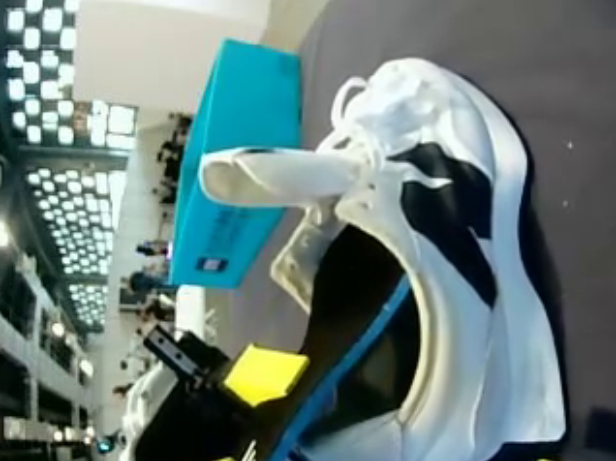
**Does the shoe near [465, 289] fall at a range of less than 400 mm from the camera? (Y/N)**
Y

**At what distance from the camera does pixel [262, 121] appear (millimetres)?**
about 578 mm

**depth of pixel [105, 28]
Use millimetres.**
about 4712 mm

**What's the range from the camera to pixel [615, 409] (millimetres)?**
about 134 mm

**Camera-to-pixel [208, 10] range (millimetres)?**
about 4850 mm

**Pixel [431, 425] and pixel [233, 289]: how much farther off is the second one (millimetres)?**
about 714 mm

